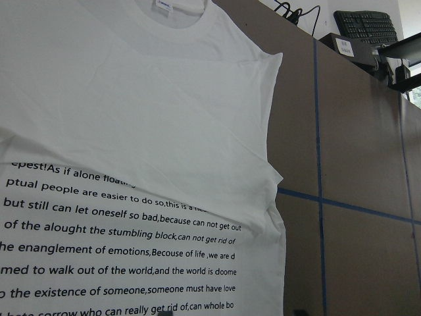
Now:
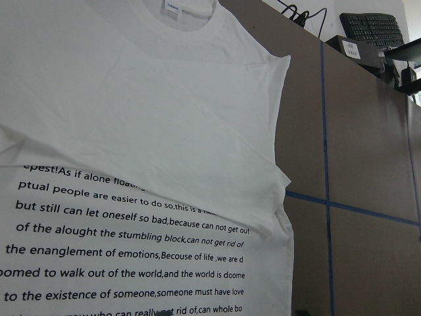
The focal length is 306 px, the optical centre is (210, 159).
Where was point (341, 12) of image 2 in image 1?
[335, 9]
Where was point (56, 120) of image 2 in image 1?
[45, 117]
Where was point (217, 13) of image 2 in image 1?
[209, 10]
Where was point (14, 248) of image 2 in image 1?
[2, 245]
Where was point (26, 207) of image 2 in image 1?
[14, 205]
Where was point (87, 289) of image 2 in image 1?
[77, 286]
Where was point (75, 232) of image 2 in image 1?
[64, 229]
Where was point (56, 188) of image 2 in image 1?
[44, 185]
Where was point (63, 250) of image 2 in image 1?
[52, 247]
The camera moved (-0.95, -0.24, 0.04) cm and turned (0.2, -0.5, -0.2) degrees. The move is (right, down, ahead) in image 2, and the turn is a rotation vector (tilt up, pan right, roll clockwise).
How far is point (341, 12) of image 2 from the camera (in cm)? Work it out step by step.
In image 1: (335, 9)
Lens distortion: small
Corrected for the turn = (335, 9) rotated by (-0.2, 0.5, 0.2) degrees = (338, 10)
Shift in x = 338 - 341 = -3 px, too small to triangulate
Depth by eye ~ 106.6 cm
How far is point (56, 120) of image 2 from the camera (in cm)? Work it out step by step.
In image 1: (45, 117)
Lens distortion: small
Corrected for the turn = (45, 117) rotated by (-0.2, 0.5, 0.2) degrees = (49, 118)
Shift in x = 49 - 56 = -7 px, too small to triangulate
Depth by eye ~ 36.1 cm
